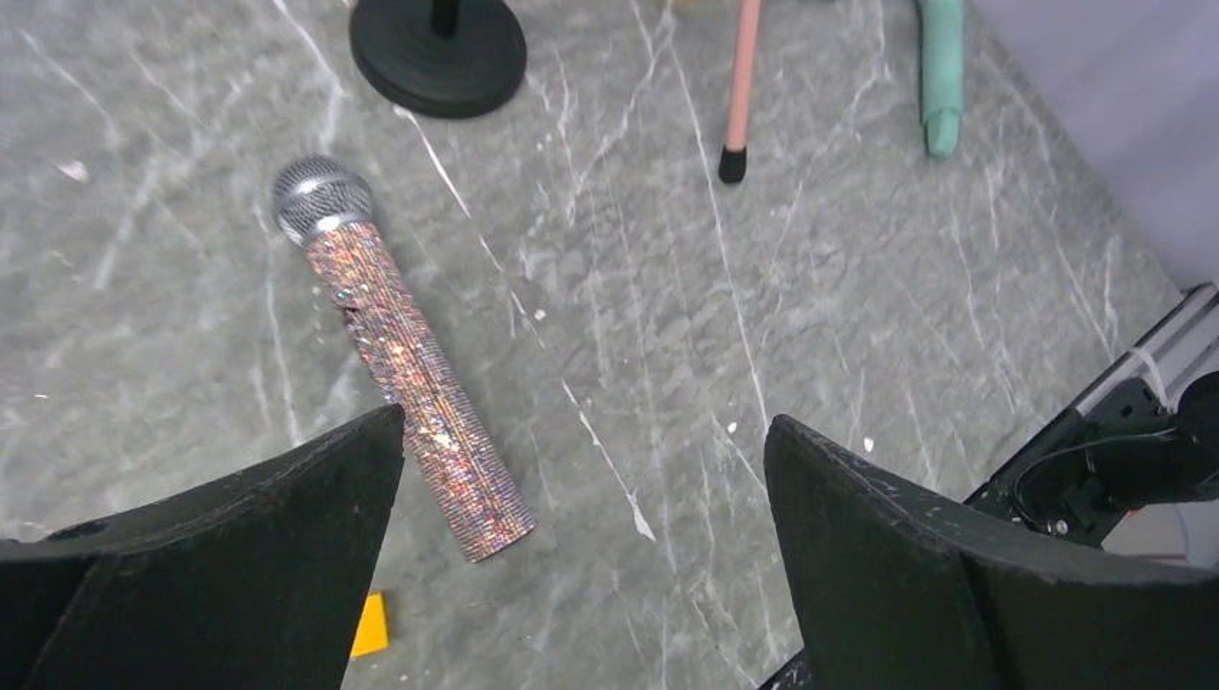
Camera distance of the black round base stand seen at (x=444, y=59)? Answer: 398 mm
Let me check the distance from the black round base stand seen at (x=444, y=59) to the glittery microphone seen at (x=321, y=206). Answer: 146 mm
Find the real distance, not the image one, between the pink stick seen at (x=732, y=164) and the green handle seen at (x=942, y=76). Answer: 249 mm
